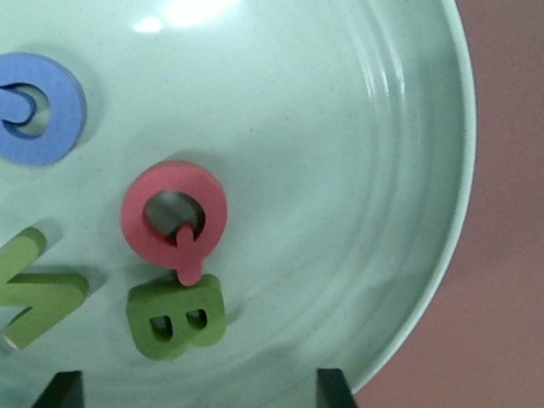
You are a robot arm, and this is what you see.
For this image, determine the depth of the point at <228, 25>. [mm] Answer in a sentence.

The depth of the point at <228, 25> is 153 millimeters.

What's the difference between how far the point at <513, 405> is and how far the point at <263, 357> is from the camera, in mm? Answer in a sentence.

From the camera, the point at <513, 405> is more distant than the point at <263, 357> by 29 millimeters.

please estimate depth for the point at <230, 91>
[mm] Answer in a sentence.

The point at <230, 91> sits 158 millimeters from the camera.

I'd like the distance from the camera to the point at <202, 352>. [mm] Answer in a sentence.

The depth of the point at <202, 352> is 180 millimeters.

